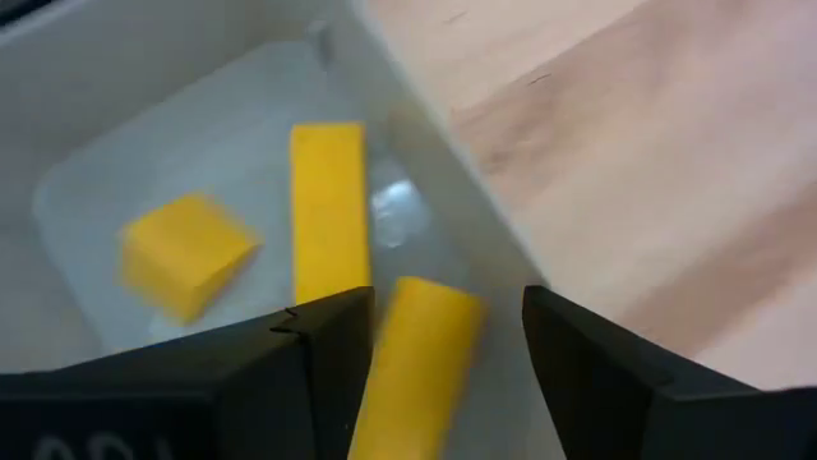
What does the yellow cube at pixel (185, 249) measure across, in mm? about 35 millimeters
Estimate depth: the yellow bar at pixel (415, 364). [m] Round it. about 0.12 meters
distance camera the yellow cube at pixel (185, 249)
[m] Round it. about 0.13 meters
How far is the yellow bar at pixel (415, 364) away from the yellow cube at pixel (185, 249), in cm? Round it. about 8 centimeters
